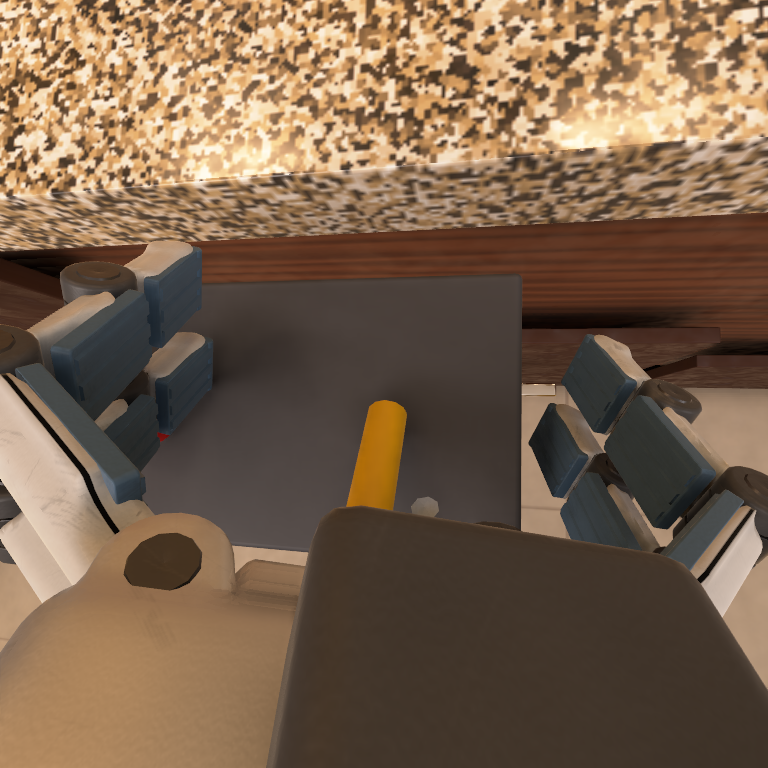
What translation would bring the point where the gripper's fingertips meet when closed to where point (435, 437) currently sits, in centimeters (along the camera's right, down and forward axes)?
(1.5, 2.5, -1.1)

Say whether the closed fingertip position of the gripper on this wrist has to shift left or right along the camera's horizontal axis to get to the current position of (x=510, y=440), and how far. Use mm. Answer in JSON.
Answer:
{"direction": "right", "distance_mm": 37}

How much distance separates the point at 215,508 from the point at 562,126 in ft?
0.61

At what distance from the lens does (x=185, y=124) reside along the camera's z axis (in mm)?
202

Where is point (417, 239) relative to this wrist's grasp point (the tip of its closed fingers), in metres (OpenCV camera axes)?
(0.025, -0.103, 0.197)

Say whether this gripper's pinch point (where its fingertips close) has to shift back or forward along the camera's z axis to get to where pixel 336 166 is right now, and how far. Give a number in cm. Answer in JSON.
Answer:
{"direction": "forward", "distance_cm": 3.7}

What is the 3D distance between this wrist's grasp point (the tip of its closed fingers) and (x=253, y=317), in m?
0.05

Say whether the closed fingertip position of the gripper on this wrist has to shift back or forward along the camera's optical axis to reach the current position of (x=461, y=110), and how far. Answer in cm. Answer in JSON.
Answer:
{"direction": "forward", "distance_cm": 2.9}

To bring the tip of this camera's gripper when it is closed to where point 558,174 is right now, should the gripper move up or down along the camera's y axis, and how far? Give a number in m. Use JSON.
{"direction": "up", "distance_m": 0.076}

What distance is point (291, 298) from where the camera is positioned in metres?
0.15

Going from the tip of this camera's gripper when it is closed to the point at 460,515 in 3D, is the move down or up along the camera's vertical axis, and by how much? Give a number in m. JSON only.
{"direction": "down", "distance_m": 0.048}

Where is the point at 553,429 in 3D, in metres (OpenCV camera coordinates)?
(0.057, 0.015, 0.152)

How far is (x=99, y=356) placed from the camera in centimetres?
8.6

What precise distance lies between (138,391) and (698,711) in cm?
12.1

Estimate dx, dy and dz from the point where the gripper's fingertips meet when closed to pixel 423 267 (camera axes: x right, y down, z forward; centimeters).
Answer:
(3.5, -9.7, 25.8)

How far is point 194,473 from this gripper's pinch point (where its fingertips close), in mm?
76

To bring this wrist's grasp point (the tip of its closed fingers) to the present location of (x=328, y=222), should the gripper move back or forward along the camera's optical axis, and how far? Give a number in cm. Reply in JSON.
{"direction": "forward", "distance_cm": 8.3}

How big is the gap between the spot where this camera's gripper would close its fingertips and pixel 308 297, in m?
0.03

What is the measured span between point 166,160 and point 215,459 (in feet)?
0.47

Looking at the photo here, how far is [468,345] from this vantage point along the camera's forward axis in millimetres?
139
